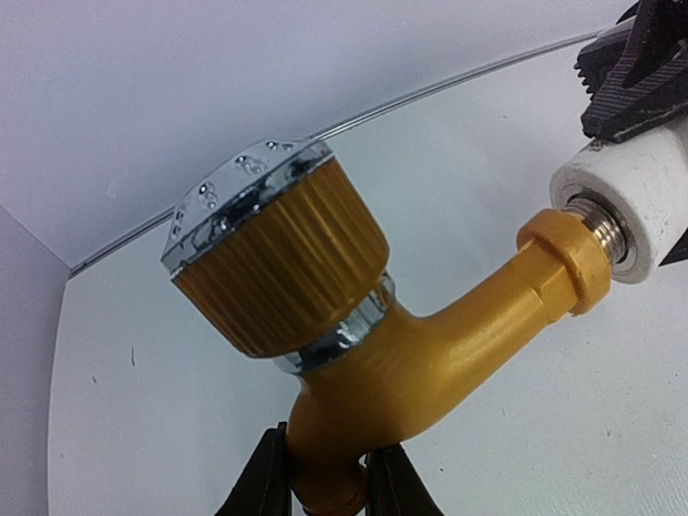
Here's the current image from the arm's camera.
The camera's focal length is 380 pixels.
pixel x=485, y=135 depth from viewpoint = 38.0 cm.
d(pixel x=166, y=445, pixel x=480, y=389) = 25.9 cm.
Distance (pixel x=457, y=234, pixel x=561, y=480) = 21.4 cm.
shallower of pixel x=480, y=389 and pixel x=561, y=480 = Pixel x=561, y=480.
